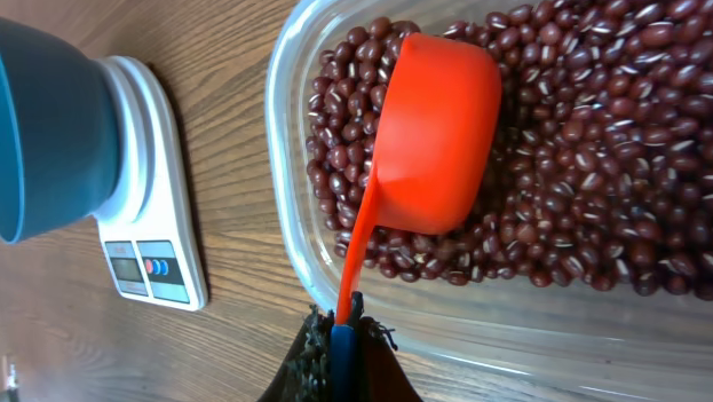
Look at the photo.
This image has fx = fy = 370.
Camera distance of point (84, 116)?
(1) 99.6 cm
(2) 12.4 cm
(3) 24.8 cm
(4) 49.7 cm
(3)

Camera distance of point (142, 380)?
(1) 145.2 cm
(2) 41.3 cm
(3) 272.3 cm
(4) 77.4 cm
(2)

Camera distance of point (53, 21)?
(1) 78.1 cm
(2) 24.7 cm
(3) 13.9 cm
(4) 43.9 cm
(4)

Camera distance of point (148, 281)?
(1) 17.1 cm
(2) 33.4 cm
(2)

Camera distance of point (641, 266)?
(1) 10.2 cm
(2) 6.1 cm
(1)

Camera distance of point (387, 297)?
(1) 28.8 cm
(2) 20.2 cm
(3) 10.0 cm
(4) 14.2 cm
(2)

